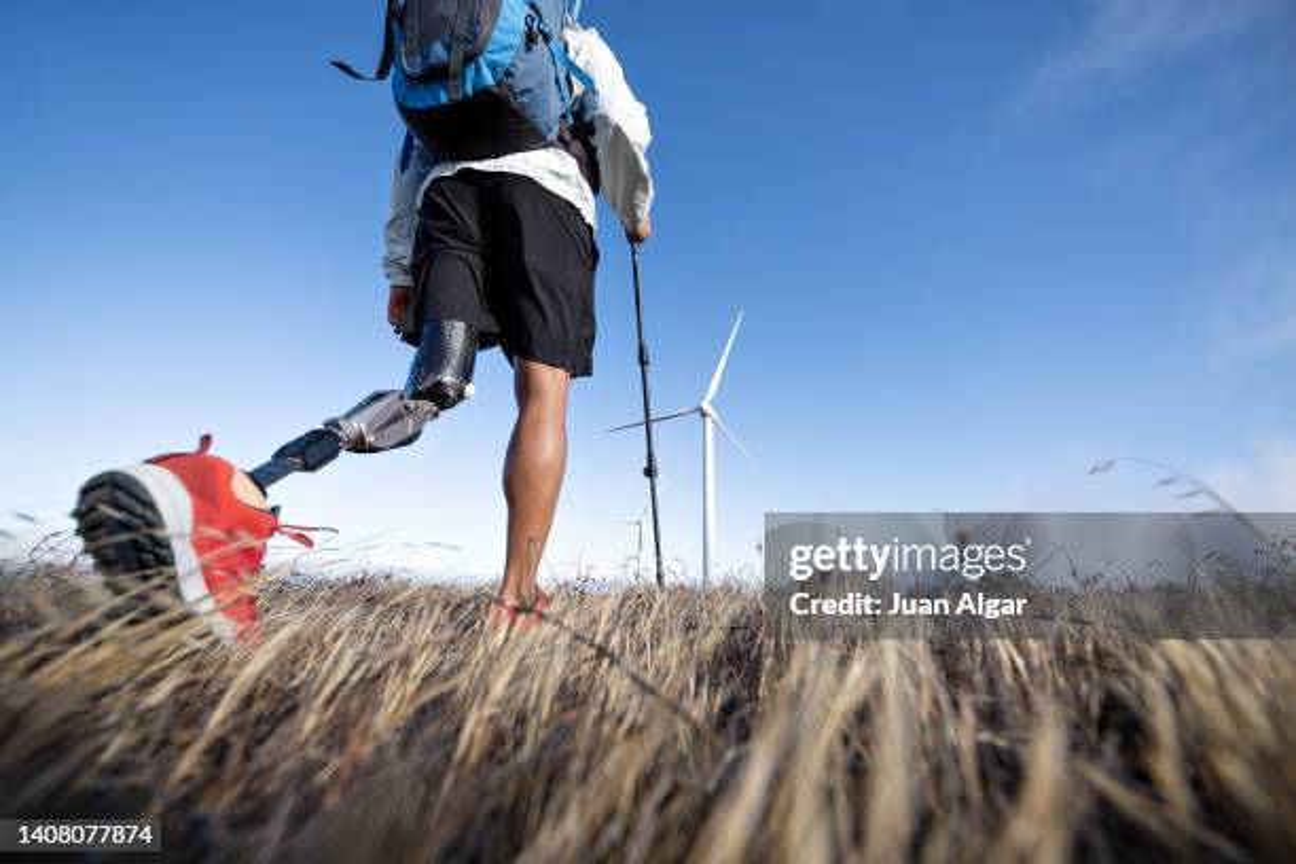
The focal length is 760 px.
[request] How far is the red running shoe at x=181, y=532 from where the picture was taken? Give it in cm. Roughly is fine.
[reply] 69 cm.
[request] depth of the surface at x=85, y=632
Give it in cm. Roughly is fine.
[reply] 65 cm.
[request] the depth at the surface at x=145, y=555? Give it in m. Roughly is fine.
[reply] 0.70 m.
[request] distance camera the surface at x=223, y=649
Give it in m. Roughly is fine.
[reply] 0.69 m.
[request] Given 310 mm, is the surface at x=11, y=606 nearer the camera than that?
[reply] No.
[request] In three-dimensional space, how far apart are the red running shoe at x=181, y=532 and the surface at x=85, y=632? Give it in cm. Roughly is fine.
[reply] 11 cm.
